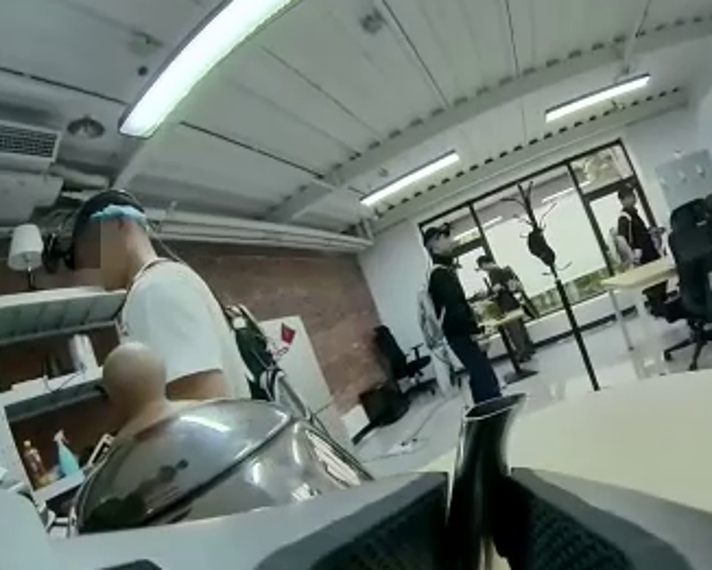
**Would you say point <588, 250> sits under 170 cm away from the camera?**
no

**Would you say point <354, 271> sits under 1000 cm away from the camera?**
yes

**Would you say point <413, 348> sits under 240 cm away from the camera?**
no

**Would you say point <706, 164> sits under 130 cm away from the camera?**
no

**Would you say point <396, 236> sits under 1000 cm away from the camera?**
yes

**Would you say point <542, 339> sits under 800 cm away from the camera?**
yes

